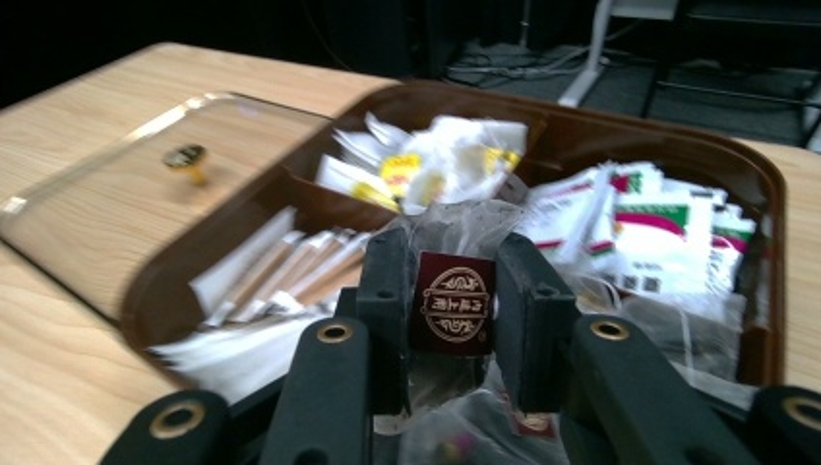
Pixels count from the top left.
1. For this image, determine the depth of the dark red tag at (452, 312).
A. 7 in
B. 22 in
C. 12 in
D. 4 in
D
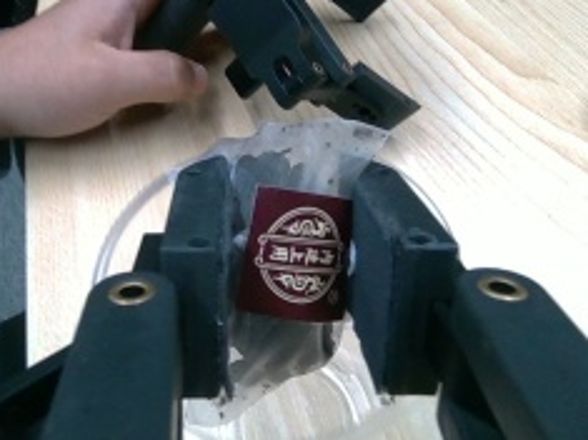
2. For this image, determine the depth of the dark red tag at (294, 278).
A. 27 in
B. 14 in
C. 4 in
D. 7 in
C
